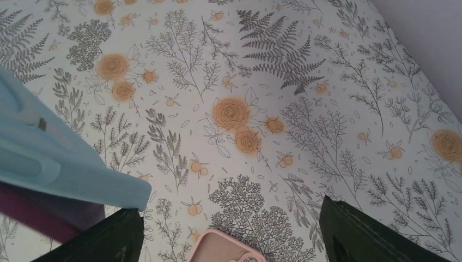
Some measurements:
Prompt: Please give the horizontal and the vertical move that line up the jaws with the light blue case at (52, 165). (Unit: centimetres) Tell me briefly.
Response: Move the gripper 5.2 cm left and 3.5 cm up.

